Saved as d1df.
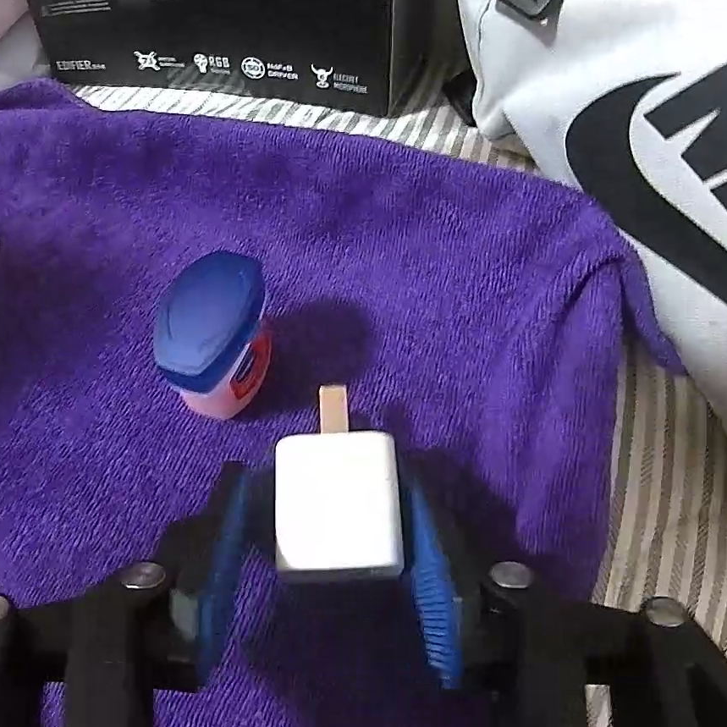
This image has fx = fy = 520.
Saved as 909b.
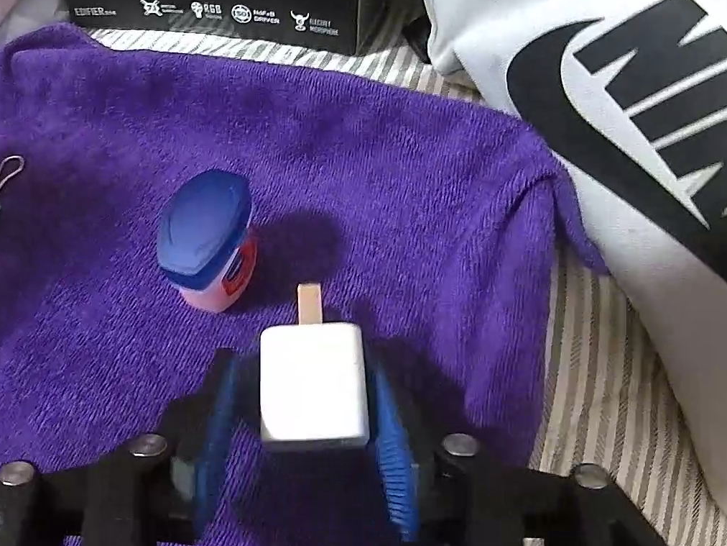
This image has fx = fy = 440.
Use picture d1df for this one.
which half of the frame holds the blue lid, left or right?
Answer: left
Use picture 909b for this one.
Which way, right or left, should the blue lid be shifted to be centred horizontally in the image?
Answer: right
